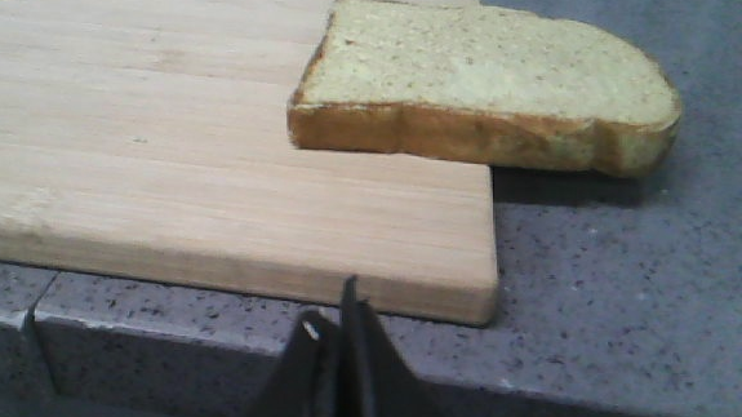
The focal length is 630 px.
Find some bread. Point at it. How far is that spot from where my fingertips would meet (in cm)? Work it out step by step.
Where the fingertips would meet: pixel (341, 357), depth ~ 11.7 cm
Bread: pixel (474, 81), depth ~ 24.1 cm
Forward = object depth - fingertip depth = 24.1 - 11.7 = 12.4 cm
Right of the fingertips ~ 5.4 cm
Down from the fingertips ~ -7.0 cm
Distance = sqrt(forward**2 + right**2 + down**2) = sqrt(12.4**2 + 5.4**2 + (-7.0)**2) = 15.2 cm
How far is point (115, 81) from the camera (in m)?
0.269
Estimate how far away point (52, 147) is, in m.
0.227
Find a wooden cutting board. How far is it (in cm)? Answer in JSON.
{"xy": [101, 107], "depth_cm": 25.1}
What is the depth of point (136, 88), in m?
0.265
